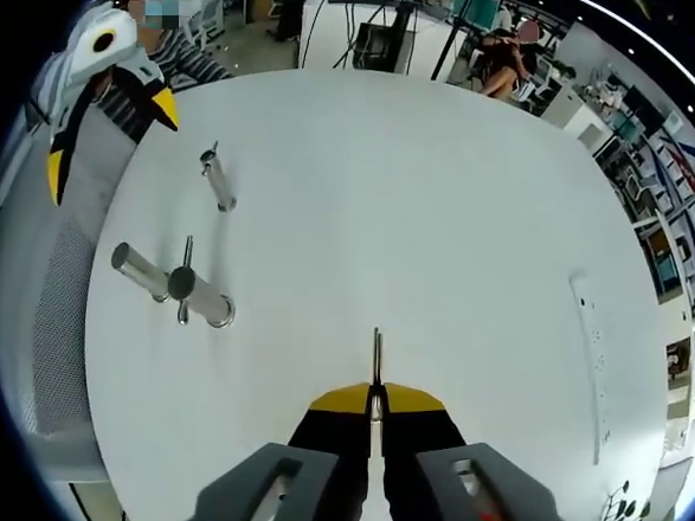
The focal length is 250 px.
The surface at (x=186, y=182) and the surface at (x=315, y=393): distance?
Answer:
I'd say 24.1 cm.
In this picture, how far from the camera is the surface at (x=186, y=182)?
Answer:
The camera is 22.1 cm from the surface at (x=186, y=182).
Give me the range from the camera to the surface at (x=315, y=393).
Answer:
The camera is 15.7 cm from the surface at (x=315, y=393).
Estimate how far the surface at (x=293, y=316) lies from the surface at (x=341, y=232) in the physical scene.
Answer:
~8.1 cm
